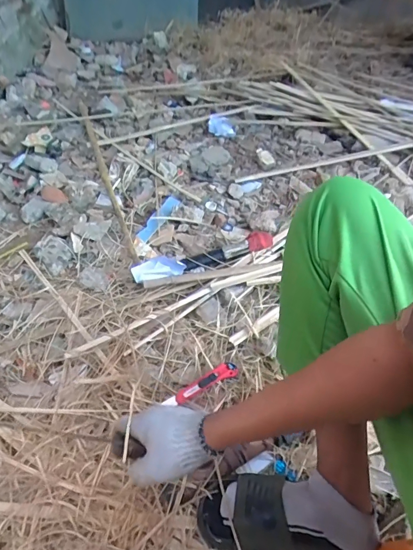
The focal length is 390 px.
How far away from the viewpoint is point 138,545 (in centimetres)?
60.1

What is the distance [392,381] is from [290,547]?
37.3 centimetres

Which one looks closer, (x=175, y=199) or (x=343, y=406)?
(x=343, y=406)

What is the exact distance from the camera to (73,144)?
138.4 cm

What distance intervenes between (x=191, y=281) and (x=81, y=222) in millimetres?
372

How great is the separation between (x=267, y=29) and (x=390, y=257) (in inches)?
75.40

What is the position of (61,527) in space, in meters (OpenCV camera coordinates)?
(-0.225, 0.393, 0.600)

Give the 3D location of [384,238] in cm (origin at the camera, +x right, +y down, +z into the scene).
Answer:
(21.8, -4.5, 47.4)

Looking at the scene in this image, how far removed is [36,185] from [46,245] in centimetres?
29.8

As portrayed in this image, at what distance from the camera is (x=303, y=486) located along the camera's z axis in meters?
0.600

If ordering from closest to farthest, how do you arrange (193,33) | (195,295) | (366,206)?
(366,206) → (195,295) → (193,33)

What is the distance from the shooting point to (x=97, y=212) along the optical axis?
1.140 metres

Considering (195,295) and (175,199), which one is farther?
(175,199)

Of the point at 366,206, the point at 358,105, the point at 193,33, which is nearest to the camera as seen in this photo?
the point at 366,206

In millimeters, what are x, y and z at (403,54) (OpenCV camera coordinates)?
(870, -971, 1707)

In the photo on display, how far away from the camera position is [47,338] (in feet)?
2.822

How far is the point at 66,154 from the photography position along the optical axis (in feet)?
4.465

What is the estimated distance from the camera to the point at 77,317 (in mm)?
869

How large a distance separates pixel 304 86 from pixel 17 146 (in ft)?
3.560

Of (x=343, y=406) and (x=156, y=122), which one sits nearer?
(x=343, y=406)

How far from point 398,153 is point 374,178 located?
16.6 cm

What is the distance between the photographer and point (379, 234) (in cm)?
47.4

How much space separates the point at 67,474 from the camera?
2.114 ft
